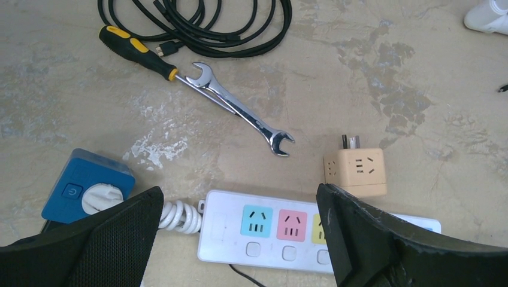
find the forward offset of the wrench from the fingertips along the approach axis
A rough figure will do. It's 0.20 m.
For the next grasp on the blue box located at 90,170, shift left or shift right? Should be left.
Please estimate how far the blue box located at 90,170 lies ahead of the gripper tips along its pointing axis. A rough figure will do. Roughly 0.06 m.
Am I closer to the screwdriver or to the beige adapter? The beige adapter is nearest.
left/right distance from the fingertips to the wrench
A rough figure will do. Close to 0.06 m left.
